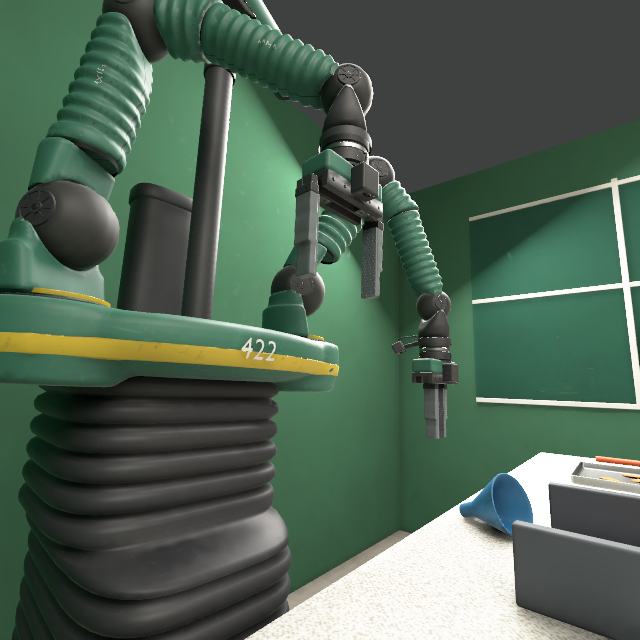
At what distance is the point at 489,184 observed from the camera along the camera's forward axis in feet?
8.808

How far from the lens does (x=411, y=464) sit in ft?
8.904

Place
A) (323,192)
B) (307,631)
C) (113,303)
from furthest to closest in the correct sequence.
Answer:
(113,303) → (323,192) → (307,631)

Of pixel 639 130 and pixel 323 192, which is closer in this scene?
pixel 323 192

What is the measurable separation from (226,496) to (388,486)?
234.4 centimetres

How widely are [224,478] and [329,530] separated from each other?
1819 mm

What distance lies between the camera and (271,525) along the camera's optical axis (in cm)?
55.9

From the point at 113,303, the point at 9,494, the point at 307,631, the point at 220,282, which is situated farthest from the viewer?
the point at 220,282

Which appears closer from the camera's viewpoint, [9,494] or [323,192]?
[323,192]

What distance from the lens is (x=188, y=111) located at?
1.599 meters

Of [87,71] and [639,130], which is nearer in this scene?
[87,71]

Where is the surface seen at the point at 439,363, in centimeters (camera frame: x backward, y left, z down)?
(-74.8, -23.9, 8.7)

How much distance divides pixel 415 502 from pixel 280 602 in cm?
244.7

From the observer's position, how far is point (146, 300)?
694mm

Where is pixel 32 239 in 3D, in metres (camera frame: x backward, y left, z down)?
(-0.415, 0.319, -0.089)

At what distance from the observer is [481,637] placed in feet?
1.165

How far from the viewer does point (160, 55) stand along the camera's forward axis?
1.769ft

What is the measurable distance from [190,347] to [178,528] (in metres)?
0.245

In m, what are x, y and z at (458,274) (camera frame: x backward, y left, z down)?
(-2.722, -1.010, -0.332)

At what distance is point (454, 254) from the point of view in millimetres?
2765

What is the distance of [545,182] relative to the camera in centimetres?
245.4

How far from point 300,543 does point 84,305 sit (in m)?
1.898

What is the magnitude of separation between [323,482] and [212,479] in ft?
5.582
